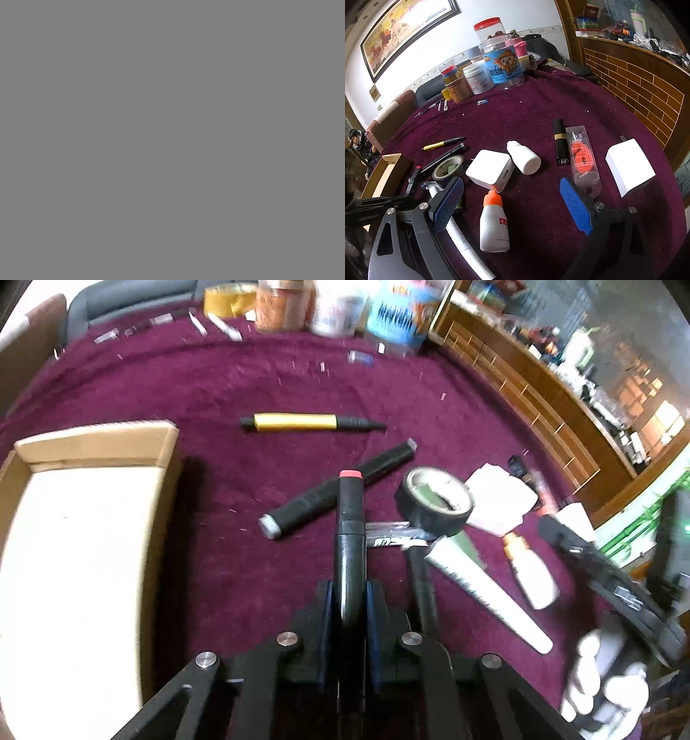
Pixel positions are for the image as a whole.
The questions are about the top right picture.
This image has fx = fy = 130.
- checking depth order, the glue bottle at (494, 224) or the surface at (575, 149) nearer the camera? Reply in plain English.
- Measured from the camera, the closer of the glue bottle at (494, 224) and the surface at (575, 149) is the glue bottle at (494, 224).
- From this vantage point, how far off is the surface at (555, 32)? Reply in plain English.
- The z-distance from the camera to the surface at (555, 32) is 45.3 inches.
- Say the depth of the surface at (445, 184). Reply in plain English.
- From where the picture was taken, the surface at (445, 184) is about 6.4 inches away.
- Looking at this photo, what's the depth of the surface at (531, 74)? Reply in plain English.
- The distance between the lens and the surface at (531, 74) is 14.4 inches.
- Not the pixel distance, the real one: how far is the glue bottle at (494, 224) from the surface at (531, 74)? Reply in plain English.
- distance from the glue bottle at (494, 224) to the surface at (531, 74) is roughly 15.4 inches
